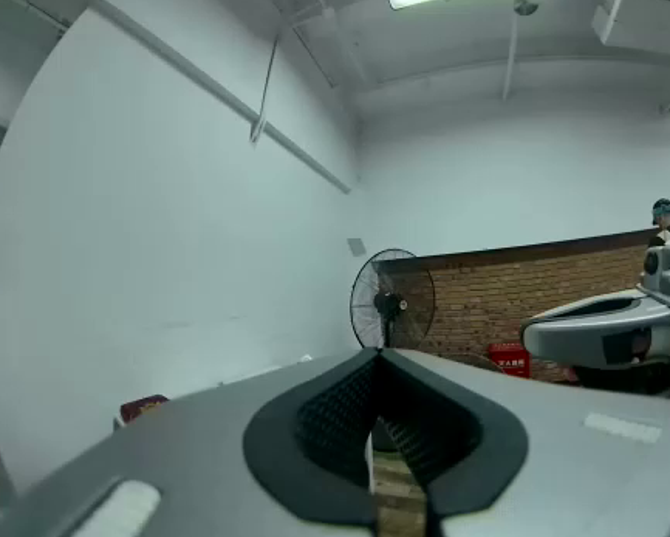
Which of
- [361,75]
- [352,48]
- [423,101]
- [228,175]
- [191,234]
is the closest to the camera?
[191,234]

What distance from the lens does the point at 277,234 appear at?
139.3 centimetres

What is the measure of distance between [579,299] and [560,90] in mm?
2197

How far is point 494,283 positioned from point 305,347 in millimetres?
1735

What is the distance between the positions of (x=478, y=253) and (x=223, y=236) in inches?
80.06

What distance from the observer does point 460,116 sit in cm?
185.3

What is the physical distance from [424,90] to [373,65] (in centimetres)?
57.9

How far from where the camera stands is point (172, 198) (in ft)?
2.737

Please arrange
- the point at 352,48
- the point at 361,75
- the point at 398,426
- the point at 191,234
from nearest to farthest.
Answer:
the point at 398,426
the point at 191,234
the point at 352,48
the point at 361,75

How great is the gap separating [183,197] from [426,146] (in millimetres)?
2131

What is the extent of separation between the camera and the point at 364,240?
2.238 m

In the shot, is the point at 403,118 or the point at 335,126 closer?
the point at 335,126

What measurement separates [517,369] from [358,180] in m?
2.399

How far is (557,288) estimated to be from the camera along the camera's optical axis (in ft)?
5.171

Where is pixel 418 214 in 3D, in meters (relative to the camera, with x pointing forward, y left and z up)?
(2.049, -0.779, 0.506)

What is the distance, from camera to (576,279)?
148.2 centimetres

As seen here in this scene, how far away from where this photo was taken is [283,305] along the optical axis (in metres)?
1.408

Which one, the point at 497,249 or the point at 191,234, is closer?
the point at 191,234

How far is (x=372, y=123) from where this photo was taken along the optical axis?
232.4 cm

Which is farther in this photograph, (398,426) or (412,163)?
(412,163)

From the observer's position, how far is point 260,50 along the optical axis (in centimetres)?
108.9

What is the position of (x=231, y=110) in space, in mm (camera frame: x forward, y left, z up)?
(1046, 576, 809)

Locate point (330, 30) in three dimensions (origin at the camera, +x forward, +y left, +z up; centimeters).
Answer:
(136.1, 12.1, 192.9)
